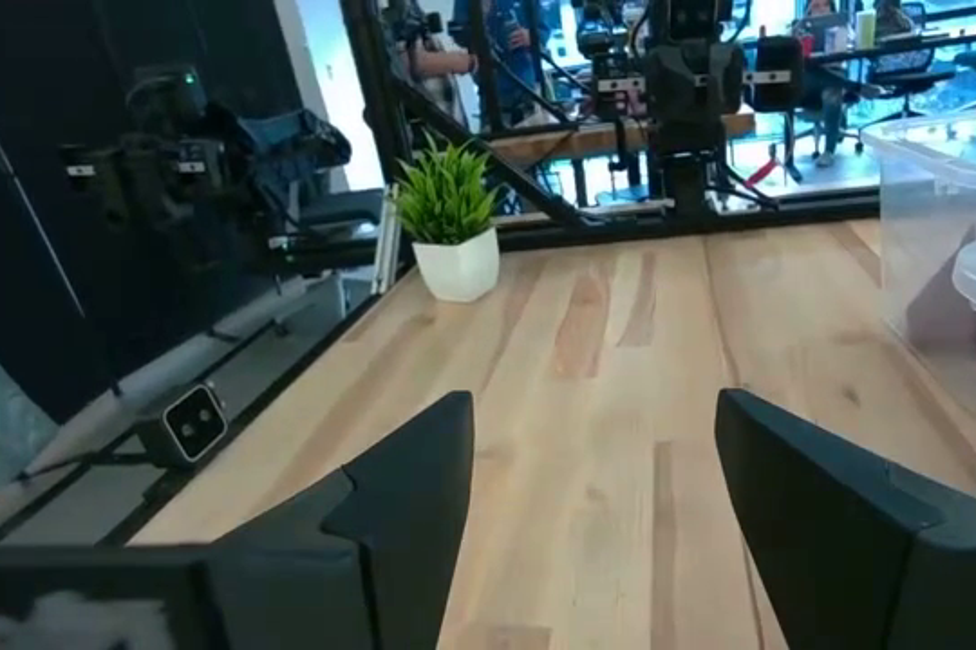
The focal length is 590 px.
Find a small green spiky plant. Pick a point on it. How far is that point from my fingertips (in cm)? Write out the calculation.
Where the fingertips would meet: at (610, 426), depth ≈ 10.9 cm
Small green spiky plant: at (443, 199), depth ≈ 59.7 cm
Ahead = object depth - fingertip depth = 59.7 - 10.9 = 48.8 cm
Right of the fingertips ≈ -12.2 cm
Down from the fingertips ≈ -14.7 cm
Total distance = √(ahead² + right² + down²) = √(48.8² + (-12.2)² + (-14.7)²) = 52.4 cm
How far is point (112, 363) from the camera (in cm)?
236.3
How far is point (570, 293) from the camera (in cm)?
61.8
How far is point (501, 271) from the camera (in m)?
0.711
